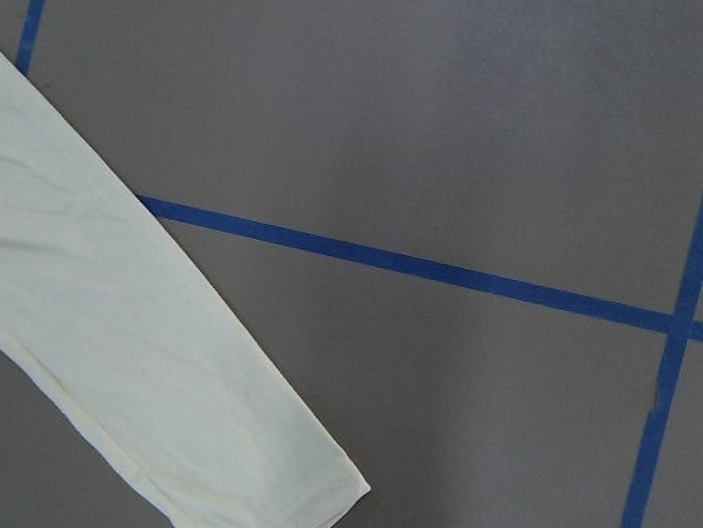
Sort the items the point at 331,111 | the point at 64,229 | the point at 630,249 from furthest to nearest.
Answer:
the point at 64,229
the point at 331,111
the point at 630,249

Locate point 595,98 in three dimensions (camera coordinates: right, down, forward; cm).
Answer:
(12.8, -8.7, 32.6)

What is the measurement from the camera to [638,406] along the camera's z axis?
0.316m

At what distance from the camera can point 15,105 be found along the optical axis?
0.382 metres

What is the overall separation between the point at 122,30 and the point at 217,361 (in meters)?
0.204

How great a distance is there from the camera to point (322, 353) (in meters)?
0.345

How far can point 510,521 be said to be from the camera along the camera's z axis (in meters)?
0.324

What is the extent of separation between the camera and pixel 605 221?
12.70 inches

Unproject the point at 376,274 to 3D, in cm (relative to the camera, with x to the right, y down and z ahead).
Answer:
(1.4, 0.6, 34.1)

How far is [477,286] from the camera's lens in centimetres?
33.2

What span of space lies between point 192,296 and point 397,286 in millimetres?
118

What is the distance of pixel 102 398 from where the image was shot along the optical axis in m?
0.364

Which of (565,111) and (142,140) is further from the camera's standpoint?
(142,140)

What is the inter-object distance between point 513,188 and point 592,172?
41 millimetres

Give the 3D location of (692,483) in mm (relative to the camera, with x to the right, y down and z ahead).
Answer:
(174, 112, 310)

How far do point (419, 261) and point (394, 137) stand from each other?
0.070 meters

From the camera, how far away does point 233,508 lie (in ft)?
1.137

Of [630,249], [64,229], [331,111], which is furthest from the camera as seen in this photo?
[64,229]

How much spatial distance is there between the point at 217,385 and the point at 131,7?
0.229 metres

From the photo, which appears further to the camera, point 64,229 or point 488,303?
point 64,229

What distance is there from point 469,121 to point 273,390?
0.602ft

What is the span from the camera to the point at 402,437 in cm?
33.6
